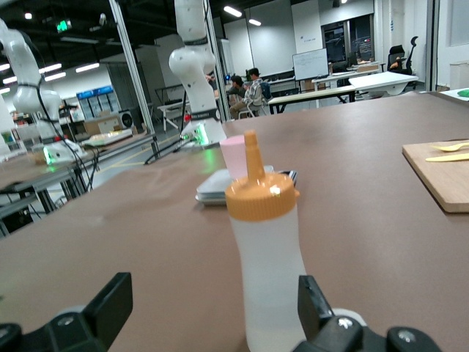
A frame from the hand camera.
- axial distance tip to the pink cup (m): 0.418
- the pink cup vertical displacement from fingertip boresight, wrist camera (m): up 0.070
